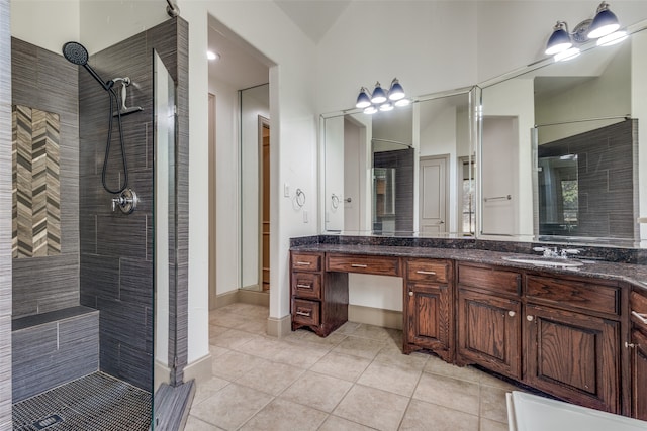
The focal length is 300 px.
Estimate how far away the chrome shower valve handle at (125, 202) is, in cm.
181.2
